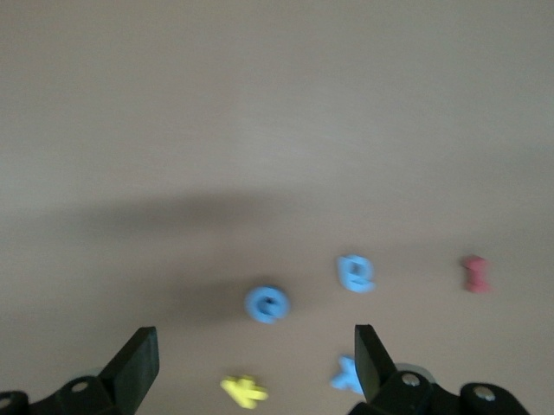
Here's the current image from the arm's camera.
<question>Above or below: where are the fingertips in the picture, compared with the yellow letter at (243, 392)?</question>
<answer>Above</answer>
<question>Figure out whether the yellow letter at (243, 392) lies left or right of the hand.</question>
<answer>Left</answer>
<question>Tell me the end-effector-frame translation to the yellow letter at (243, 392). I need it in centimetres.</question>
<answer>Left by 2.0 centimetres; down by 12.4 centimetres; forward by 12.7 centimetres</answer>
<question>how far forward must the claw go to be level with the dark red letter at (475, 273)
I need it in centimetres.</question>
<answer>14.2 centimetres</answer>
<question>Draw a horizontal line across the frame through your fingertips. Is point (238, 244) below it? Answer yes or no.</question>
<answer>No</answer>
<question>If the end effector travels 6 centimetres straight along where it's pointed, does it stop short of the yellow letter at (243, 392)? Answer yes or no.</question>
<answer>Yes</answer>
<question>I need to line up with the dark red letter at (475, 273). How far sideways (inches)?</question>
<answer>Right by 7.7 inches</answer>
